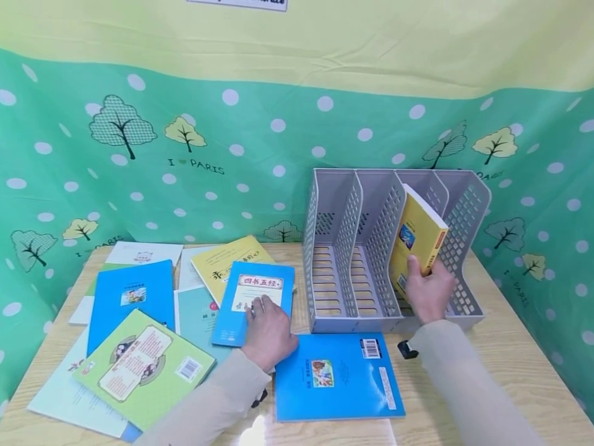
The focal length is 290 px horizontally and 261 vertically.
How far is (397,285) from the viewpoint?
0.618 metres

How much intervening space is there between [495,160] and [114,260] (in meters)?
0.880

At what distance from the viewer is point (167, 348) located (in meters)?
0.512

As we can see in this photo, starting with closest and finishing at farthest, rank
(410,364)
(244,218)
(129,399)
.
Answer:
(129,399)
(410,364)
(244,218)

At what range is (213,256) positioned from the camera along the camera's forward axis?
68.9 centimetres

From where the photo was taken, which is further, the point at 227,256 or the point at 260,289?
the point at 227,256

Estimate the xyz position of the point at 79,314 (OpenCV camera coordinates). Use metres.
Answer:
(-0.448, 0.208, 0.575)

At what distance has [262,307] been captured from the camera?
0.555 m

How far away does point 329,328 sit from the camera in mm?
572

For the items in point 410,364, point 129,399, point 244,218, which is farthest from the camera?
point 244,218

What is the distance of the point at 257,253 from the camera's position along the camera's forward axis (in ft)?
2.323

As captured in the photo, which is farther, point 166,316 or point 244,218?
point 244,218

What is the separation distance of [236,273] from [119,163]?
34.3cm

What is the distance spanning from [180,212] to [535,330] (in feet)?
2.862

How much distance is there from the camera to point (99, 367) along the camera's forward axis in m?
0.486

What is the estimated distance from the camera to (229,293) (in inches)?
24.01

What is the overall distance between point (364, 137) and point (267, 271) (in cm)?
37.7

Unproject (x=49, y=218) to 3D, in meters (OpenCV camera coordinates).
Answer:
(-0.530, -0.011, 0.594)

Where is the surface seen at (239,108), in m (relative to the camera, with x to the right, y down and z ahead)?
(-0.097, -0.211, 0.480)

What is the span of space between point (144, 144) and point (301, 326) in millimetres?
507

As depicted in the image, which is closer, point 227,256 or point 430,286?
point 430,286

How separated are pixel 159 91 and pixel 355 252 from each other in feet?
1.879

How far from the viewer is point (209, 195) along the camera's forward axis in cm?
64.5
